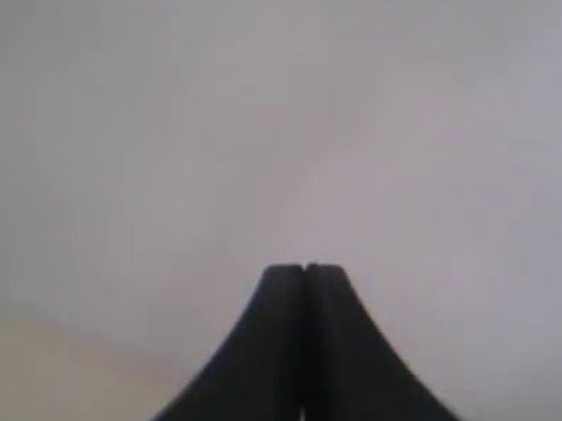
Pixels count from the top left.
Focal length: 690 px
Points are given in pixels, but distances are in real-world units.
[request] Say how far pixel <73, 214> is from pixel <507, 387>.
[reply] about 43.2 centimeters
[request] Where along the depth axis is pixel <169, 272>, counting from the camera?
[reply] about 62.8 centimeters
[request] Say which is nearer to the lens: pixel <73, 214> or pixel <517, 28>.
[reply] pixel <517, 28>
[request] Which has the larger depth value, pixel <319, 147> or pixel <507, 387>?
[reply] pixel <507, 387>
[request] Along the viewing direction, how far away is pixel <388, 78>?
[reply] about 51.5 centimeters
